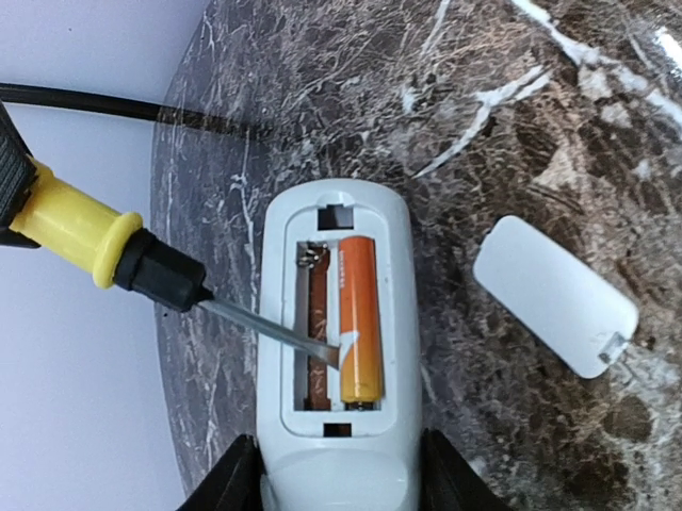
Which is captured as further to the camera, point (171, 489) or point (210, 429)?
point (171, 489)

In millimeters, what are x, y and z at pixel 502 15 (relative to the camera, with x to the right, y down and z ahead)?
(70, -99, 116)

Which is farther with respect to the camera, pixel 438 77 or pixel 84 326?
pixel 84 326

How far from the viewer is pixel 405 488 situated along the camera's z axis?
75mm

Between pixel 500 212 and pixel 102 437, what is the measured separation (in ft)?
1.97

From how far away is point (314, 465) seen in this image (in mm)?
78

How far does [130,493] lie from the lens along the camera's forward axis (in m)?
0.42

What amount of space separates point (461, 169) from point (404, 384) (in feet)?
0.29

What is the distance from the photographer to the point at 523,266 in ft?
0.36

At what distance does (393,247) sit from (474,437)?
8.6 cm

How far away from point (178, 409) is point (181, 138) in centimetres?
37.3

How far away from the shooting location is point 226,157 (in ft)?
1.05

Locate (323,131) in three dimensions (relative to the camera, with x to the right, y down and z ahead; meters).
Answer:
(-0.005, -0.073, 0.206)

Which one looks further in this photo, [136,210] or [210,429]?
[136,210]

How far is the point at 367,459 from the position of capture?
7.7cm

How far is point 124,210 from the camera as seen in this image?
1.996ft

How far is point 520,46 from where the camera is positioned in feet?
0.36

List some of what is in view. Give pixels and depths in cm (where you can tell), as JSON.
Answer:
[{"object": "black cable", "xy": [107, 106]}, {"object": "orange battery", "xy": [360, 319], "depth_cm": 8.8}, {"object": "white remote control", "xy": [336, 468], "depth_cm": 7.7}, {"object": "loose white battery cover", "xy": [555, 293], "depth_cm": 10.0}, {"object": "yellow-handled screwdriver", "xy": [70, 219], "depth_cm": 6.3}]
